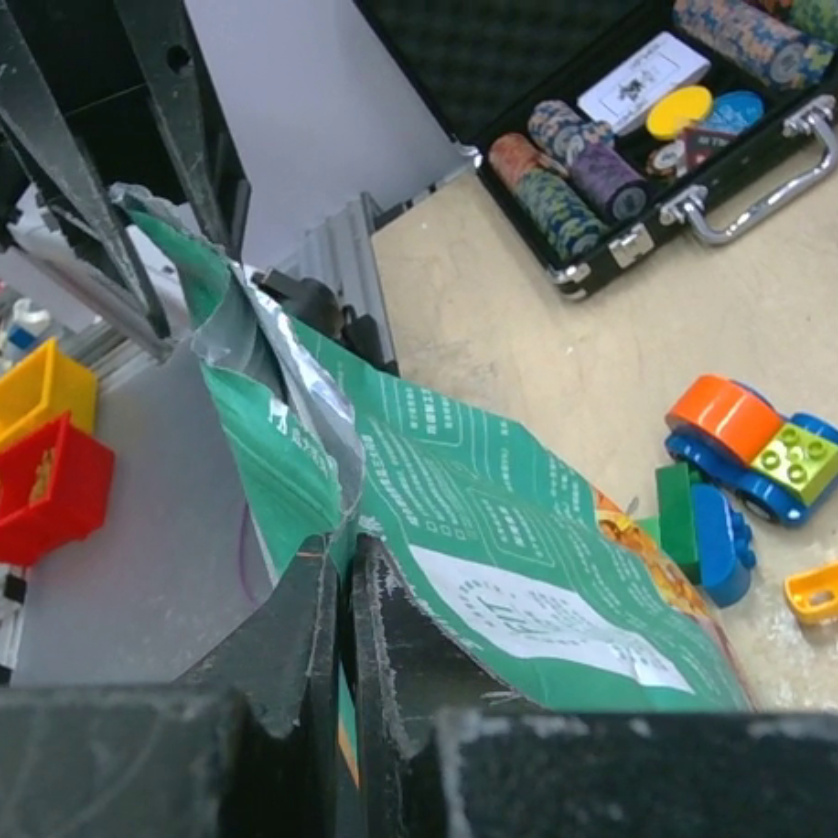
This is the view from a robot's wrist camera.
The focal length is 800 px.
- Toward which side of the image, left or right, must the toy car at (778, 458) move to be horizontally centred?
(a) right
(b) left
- b
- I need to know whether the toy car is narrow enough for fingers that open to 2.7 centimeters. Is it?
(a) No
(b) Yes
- a
